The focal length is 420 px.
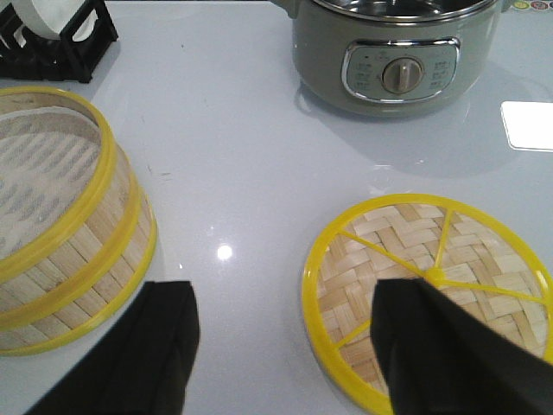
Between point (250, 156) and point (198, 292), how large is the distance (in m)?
0.180

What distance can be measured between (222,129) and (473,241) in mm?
318

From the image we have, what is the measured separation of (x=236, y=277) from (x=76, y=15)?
0.432m

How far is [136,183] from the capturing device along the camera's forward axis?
419mm

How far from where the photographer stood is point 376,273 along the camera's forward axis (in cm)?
37.3

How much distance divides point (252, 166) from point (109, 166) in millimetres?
190

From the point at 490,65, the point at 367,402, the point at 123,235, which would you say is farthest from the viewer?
the point at 490,65

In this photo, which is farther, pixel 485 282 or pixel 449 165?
pixel 449 165

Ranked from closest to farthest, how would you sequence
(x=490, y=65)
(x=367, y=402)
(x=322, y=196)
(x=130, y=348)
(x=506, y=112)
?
(x=130, y=348), (x=367, y=402), (x=322, y=196), (x=506, y=112), (x=490, y=65)

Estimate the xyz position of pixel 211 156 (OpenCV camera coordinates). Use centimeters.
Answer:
(-7.6, -5.1, 51.8)

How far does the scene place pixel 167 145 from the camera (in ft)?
1.750

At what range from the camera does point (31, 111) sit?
426 millimetres

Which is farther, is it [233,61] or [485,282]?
[233,61]

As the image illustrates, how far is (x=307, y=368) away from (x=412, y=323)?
0.291 m

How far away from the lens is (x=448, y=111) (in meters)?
0.538

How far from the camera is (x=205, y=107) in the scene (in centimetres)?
57.3

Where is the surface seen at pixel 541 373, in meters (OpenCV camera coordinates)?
(0.043, 0.028, 0.069)

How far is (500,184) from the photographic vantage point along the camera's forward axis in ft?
1.527

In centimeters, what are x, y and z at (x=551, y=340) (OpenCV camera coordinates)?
(22.3, 11.4, 34.3)

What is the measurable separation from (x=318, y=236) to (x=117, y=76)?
0.405 meters

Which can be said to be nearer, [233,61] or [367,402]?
[367,402]

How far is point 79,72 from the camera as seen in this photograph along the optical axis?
606 mm

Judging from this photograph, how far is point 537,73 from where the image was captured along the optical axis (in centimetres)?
57.2
